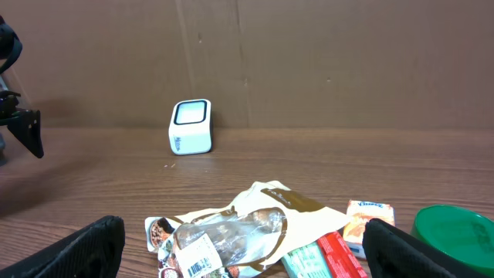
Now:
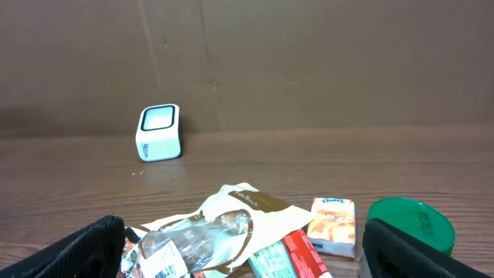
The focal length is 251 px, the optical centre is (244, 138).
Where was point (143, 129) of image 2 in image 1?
[175, 123]
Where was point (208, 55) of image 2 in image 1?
[241, 52]
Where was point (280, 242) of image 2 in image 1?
[315, 243]
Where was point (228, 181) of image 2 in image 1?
[259, 178]
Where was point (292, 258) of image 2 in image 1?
[328, 260]
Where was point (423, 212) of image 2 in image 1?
[478, 224]
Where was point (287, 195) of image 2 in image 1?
[320, 196]
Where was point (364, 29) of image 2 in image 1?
[408, 26]
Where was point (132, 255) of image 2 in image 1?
[167, 245]
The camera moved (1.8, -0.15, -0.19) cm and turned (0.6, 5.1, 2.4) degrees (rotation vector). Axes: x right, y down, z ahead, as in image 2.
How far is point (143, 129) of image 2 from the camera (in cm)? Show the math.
In image 1: (175, 123)
Lens distortion: small
With the camera's turn undone = (175, 123) rotated by (-0.6, -5.1, -2.4) degrees = (150, 129)
Shift in x = 150 - 143 = 7 px, too small to triangulate
Depth by eye: about 53.6 cm
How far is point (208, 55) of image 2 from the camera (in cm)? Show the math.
In image 1: (241, 52)
Lens distortion: small
With the camera's turn undone = (241, 52) rotated by (-0.6, -5.1, -2.4) degrees = (215, 55)
Shift in x = 215 - 208 = 7 px, too small to triangulate
Depth by eye: about 58.1 cm
